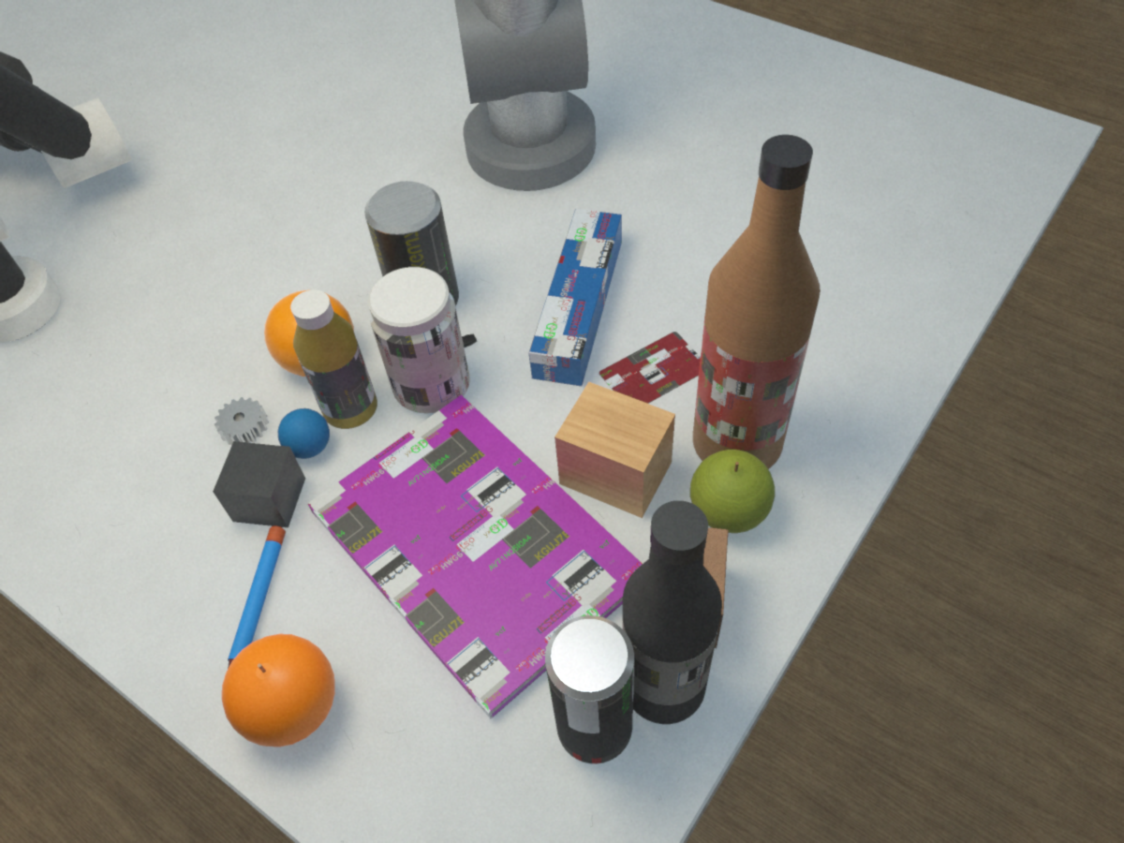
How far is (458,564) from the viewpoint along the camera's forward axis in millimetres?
741

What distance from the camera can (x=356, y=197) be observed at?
1014 millimetres

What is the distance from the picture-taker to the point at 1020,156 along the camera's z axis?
3.273ft

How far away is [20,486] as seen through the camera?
821 millimetres

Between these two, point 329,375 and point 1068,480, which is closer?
point 329,375

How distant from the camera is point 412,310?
2.477 ft

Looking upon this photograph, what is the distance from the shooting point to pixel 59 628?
74.2 centimetres

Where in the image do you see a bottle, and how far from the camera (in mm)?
(759, 317), 635 mm

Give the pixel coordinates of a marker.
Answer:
(258, 592)

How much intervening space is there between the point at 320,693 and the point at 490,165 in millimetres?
569

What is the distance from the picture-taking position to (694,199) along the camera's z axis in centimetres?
98.6

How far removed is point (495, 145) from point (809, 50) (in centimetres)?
40.8

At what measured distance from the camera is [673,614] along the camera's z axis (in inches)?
21.53

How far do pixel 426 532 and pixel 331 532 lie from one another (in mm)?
79

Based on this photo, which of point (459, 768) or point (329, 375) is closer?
point (459, 768)

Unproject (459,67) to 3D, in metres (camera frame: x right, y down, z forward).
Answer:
(-0.122, -0.419, 1.139)

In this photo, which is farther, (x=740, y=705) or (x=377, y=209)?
(x=377, y=209)

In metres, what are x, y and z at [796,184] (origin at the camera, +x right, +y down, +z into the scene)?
(0.139, -0.140, 0.570)

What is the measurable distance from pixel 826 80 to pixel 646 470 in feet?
1.99
